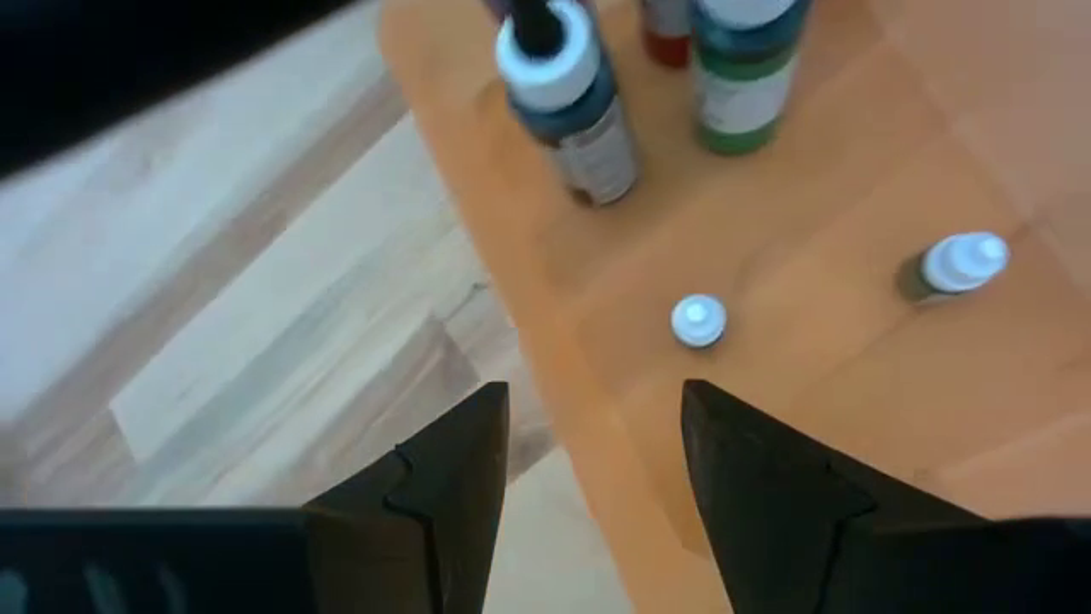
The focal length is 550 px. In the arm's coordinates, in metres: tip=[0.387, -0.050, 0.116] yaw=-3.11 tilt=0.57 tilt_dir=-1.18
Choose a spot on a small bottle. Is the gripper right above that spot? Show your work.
Small bottle: pixel (964, 261)
Spot straight below the gripper: (643, 411)
Gap right in the image ~ 0.106 m
Gap up in the image ~ 0.046 m
Image right, in the arm's axes = (cos(yaw), sin(yaw)) = (cos(-3.11), sin(-3.11)) = (-1.000, -0.032)
Image up, in the arm's axes = (-sin(yaw), cos(yaw)) = (0.032, -1.000)
Move = gap right * image right + gap up * image up = 0.106 * (-1.000, -0.032) + 0.046 * (0.032, -1.000) = (-0.105, -0.049) m
New position = tip + move = (0.387, -0.050) + (-0.105, -0.049) = (0.282, -0.099) m
Distance to move = sqrt((-0.105)**2 + (-0.049)**2) = 0.116 m
Lined up (within 0.02 m)? 0.116 >= 0.02, so no
